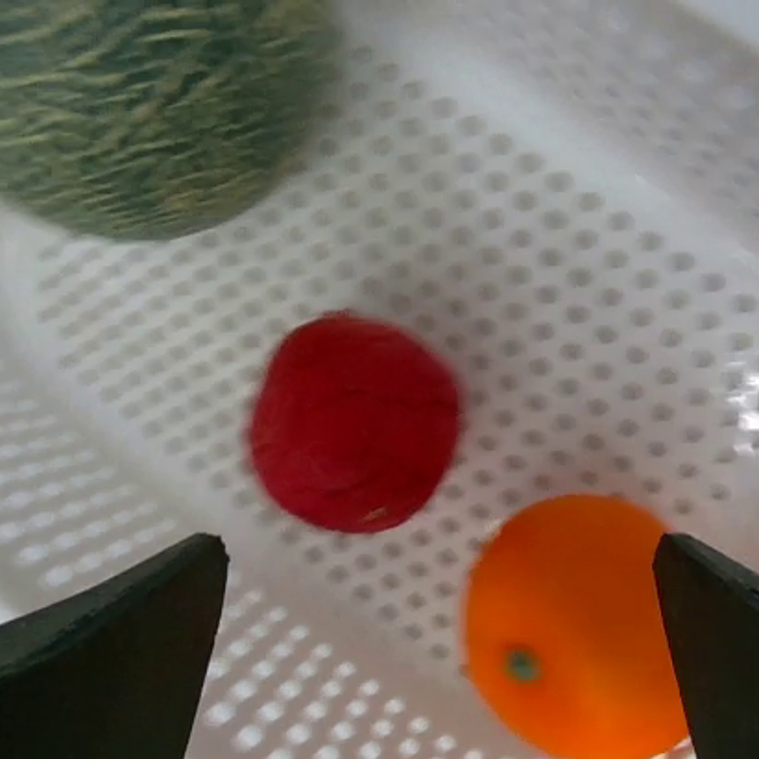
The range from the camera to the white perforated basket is 22.7 centimeters.
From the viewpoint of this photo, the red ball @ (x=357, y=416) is 19.8 centimeters away.
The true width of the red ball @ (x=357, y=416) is 5.8 centimeters.
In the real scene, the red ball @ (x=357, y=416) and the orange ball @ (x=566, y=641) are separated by 8.2 centimeters, point to point.
